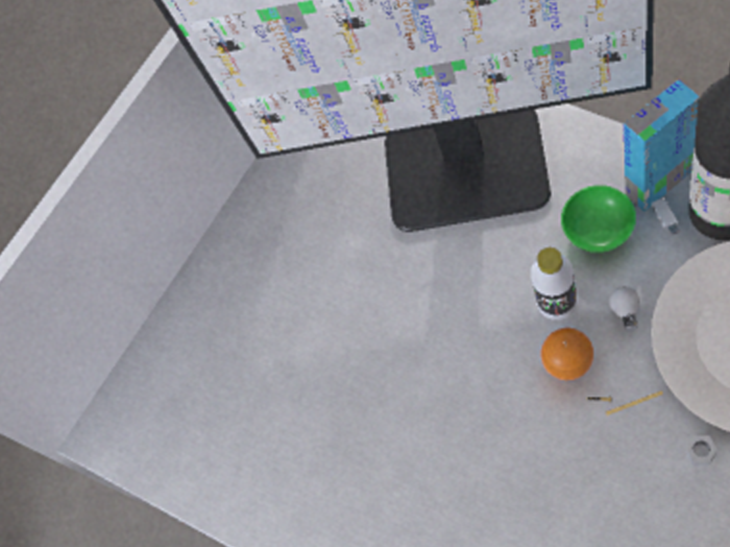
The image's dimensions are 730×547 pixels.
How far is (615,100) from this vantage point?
2.365 m

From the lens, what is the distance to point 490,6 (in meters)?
1.109

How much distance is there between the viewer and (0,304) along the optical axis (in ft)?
3.903

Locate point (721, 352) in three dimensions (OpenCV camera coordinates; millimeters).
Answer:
(438, 97, 1198)

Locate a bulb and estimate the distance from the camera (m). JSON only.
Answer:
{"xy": [625, 306], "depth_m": 1.225}

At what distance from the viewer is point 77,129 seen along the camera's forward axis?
270.8 cm

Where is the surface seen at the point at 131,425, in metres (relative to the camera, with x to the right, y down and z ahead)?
(-0.296, 0.197, 1.361)

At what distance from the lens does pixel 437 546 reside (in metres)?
1.191

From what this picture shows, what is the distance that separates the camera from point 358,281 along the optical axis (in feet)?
4.496

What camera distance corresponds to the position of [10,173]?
2.696m

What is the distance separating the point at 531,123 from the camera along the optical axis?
1.399 m

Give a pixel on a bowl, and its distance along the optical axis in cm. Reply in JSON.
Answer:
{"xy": [598, 217], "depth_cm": 131.8}
